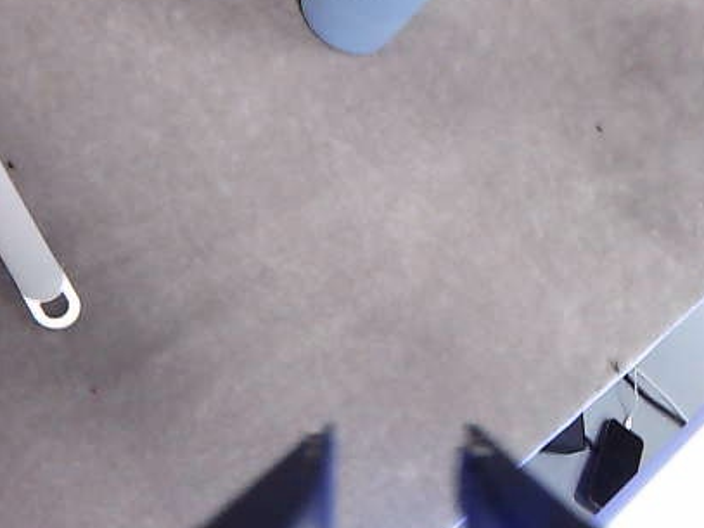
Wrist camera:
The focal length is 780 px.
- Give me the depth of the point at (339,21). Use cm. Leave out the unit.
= 43.9
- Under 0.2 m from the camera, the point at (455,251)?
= No
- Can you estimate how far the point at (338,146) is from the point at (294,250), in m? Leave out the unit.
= 0.070
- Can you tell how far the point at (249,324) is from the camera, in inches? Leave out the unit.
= 14.9
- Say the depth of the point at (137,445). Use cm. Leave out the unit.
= 34.0
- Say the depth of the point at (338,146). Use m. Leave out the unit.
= 0.436
